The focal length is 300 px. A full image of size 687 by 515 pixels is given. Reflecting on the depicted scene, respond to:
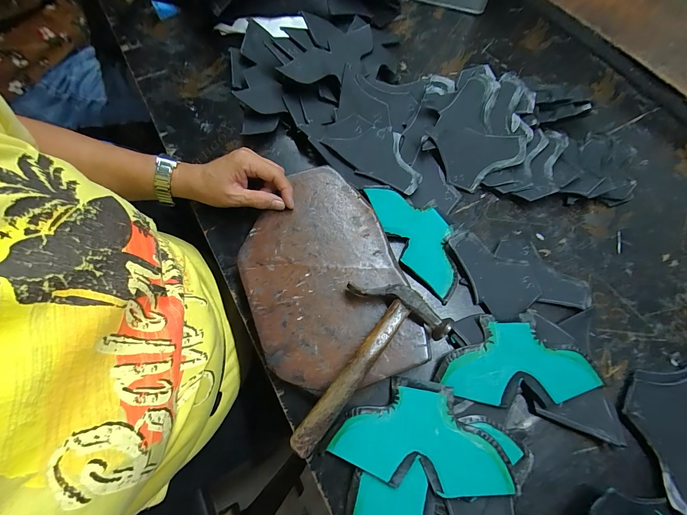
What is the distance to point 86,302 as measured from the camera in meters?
0.190

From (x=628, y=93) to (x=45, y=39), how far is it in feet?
3.664

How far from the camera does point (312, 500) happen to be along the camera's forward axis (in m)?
0.855

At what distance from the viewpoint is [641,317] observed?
353 mm

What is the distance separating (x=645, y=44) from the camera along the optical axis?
0.488 m

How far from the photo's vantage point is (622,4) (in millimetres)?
533

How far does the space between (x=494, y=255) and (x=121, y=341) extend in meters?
0.384

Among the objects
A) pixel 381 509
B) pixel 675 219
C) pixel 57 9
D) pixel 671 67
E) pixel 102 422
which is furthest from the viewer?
pixel 57 9

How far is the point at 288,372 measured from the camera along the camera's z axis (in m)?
0.303

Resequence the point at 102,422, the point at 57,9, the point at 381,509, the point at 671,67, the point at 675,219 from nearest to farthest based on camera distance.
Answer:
1. the point at 102,422
2. the point at 381,509
3. the point at 675,219
4. the point at 671,67
5. the point at 57,9

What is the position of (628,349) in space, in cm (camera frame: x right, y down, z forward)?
(32.2, 10.4, 33.9)

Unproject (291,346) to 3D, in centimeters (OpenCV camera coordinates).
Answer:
(-5.4, 9.3, 31.3)

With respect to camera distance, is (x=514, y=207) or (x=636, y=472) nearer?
(x=636, y=472)

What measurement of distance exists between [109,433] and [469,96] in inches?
20.10

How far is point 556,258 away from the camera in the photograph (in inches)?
14.93

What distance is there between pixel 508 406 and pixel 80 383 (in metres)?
0.353

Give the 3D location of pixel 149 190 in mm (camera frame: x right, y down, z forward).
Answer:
(-235, -82, 364)

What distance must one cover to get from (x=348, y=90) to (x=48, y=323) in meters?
0.425

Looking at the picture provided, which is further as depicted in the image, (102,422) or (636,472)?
(636,472)

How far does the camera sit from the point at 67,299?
18.1 cm

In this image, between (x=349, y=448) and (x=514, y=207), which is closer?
(x=349, y=448)

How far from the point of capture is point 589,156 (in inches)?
16.42

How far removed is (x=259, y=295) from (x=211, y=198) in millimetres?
132
